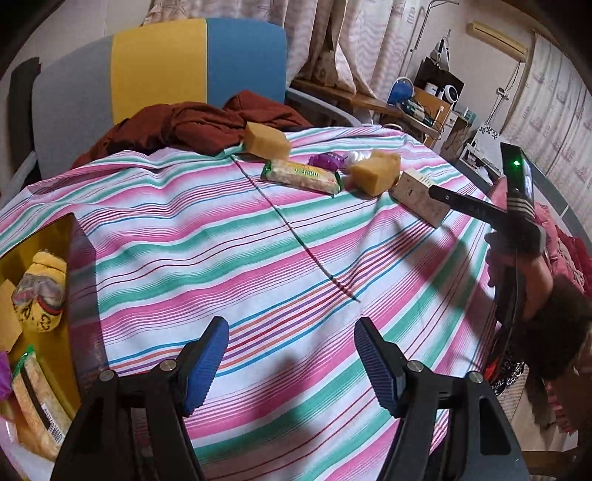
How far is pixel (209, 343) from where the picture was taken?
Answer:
90 millimetres
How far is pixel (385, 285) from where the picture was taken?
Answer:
210 millimetres
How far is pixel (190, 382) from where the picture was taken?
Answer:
67 millimetres
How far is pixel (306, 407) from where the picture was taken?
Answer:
132 millimetres
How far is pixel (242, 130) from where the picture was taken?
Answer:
371 millimetres
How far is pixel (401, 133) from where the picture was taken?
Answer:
636 millimetres
